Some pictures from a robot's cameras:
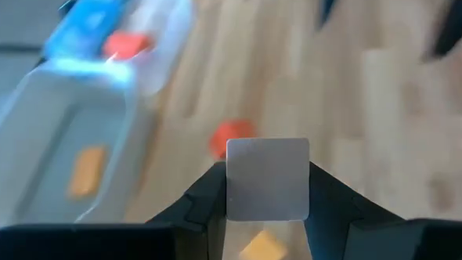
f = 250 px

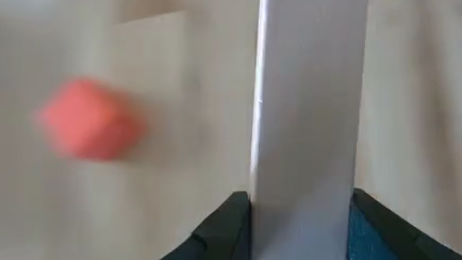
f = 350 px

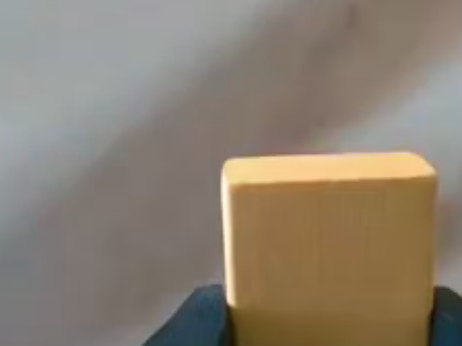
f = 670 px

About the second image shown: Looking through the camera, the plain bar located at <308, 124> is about 95 mm away.
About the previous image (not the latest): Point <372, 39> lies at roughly 171 mm from the camera.
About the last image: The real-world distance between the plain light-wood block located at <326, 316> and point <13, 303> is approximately 111 mm.
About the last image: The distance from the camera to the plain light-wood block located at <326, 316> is 96 mm.
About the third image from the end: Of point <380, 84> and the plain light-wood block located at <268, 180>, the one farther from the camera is point <380, 84>.
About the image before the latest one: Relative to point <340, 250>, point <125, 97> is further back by 108 mm.
